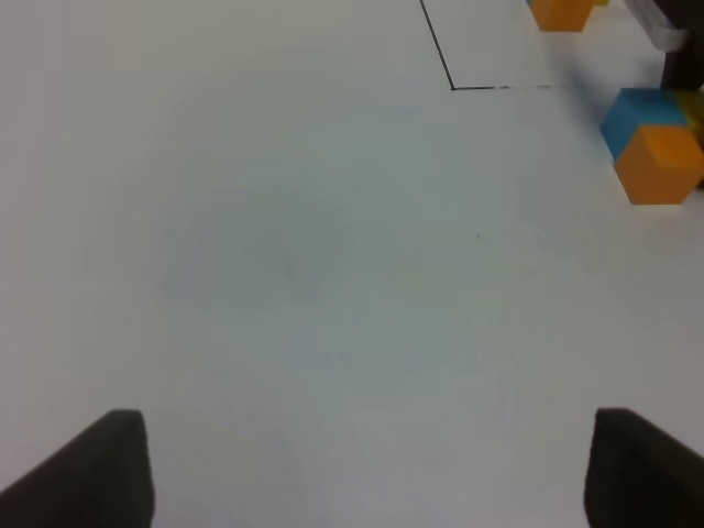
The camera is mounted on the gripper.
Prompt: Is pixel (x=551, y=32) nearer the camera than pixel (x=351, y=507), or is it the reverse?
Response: pixel (x=351, y=507)

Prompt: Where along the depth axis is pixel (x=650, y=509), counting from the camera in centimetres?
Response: 10.1 centimeters

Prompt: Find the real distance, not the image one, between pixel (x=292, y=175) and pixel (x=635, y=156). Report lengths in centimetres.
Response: 23.9 centimeters

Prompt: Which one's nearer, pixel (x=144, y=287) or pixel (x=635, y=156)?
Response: pixel (x=144, y=287)

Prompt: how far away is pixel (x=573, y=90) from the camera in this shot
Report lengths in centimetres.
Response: 53.9 centimeters

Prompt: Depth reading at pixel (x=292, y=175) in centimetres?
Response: 45.5 centimeters

